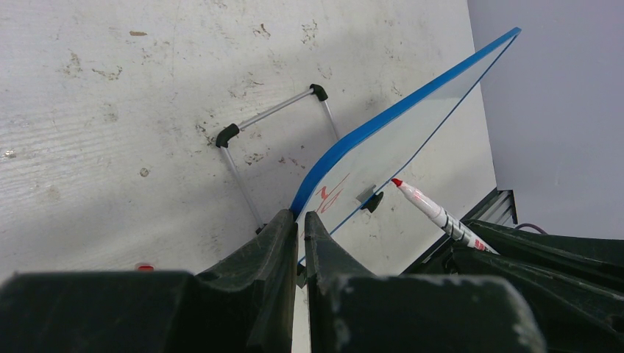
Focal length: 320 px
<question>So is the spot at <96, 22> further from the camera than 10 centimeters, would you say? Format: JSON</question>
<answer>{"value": true}</answer>
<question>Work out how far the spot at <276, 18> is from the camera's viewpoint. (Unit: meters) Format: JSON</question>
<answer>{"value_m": 0.342}</answer>
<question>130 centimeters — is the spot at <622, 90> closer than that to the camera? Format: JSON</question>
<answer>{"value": true}</answer>
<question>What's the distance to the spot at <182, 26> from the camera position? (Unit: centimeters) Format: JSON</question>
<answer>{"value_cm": 27.4}</answer>
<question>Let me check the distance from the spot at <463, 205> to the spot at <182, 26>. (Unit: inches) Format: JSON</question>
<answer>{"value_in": 23.1}</answer>
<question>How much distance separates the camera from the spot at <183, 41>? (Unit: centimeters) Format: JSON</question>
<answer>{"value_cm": 27.4}</answer>
